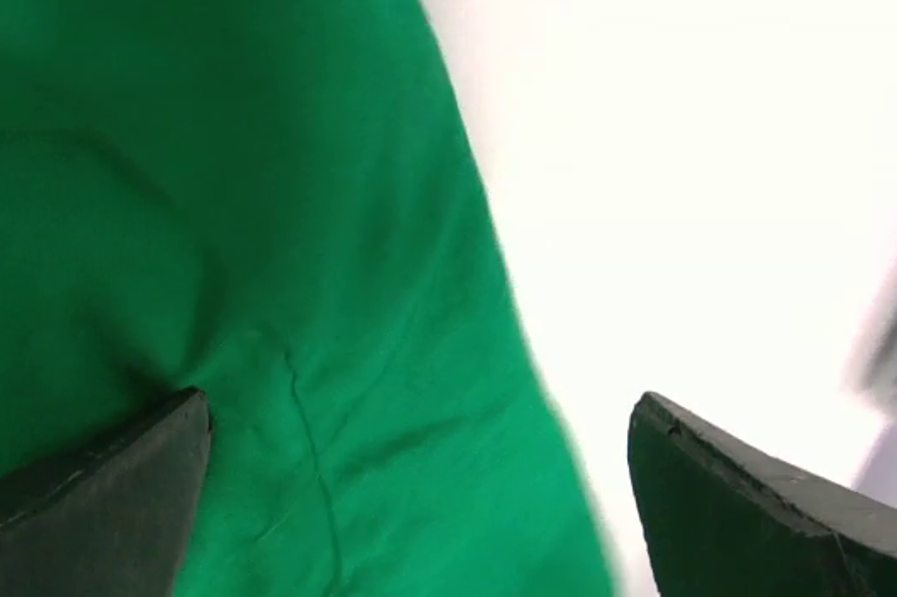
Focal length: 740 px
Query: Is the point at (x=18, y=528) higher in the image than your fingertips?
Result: No.
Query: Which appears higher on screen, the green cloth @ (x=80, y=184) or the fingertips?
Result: The green cloth @ (x=80, y=184) is higher in the picture.
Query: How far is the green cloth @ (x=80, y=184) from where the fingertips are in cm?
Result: 7.4 centimeters in a straight line.
